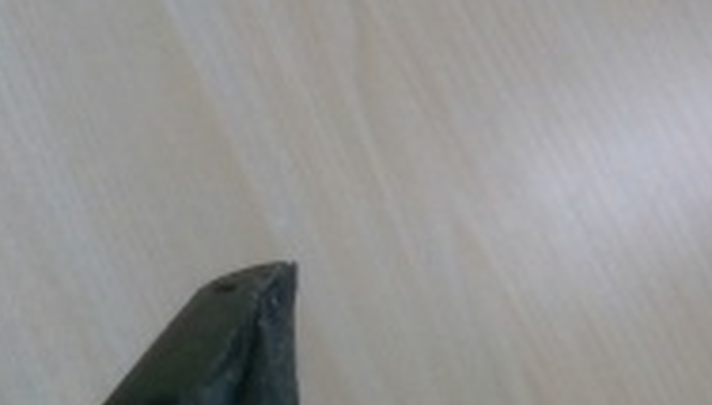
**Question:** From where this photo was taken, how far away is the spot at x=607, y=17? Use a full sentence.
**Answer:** Measured from the camera, the spot at x=607, y=17 is 375 millimeters away.

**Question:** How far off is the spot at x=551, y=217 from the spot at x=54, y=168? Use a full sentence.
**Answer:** The straight-line distance between the spot at x=54, y=168 and the spot at x=551, y=217 is 169 millimeters.

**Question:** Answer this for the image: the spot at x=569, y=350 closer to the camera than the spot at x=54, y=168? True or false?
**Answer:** false

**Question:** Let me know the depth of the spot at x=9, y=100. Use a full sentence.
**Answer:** The depth of the spot at x=9, y=100 is 202 millimeters.

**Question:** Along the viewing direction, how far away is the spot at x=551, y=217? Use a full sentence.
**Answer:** The spot at x=551, y=217 is at a depth of 294 millimeters.

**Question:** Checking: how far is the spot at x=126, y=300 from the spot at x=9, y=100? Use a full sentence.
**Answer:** Going straight from the spot at x=126, y=300 to the spot at x=9, y=100 covers 54 millimeters.

